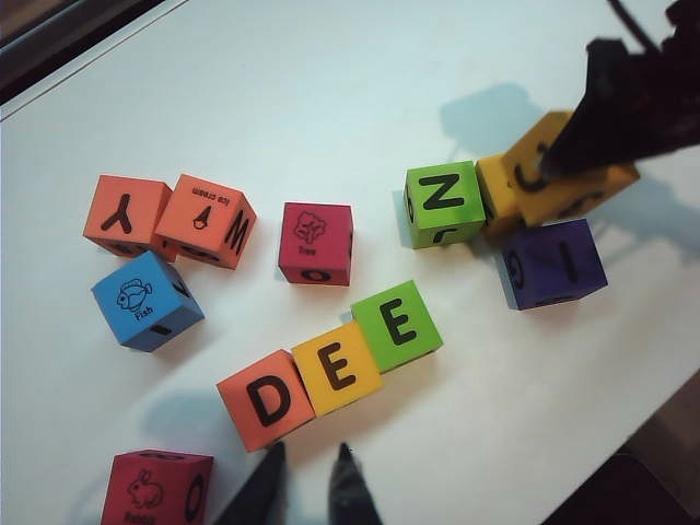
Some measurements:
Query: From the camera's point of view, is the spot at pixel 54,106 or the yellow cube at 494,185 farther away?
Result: Comparing how far the yellow cube at 494,185 and the spot at pixel 54,106 are from the camera, the farther is the spot at pixel 54,106.
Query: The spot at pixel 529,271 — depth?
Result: From the lens, the spot at pixel 529,271 is about 35.7 centimetres away.
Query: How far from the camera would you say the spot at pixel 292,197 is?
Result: The spot at pixel 292,197 sits 43.1 centimetres from the camera.
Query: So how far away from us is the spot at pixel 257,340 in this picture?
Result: From the viewpoint of this photo, the spot at pixel 257,340 is 39.6 centimetres away.
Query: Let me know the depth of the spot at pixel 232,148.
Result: The camera is separated from the spot at pixel 232,148 by 44.5 centimetres.
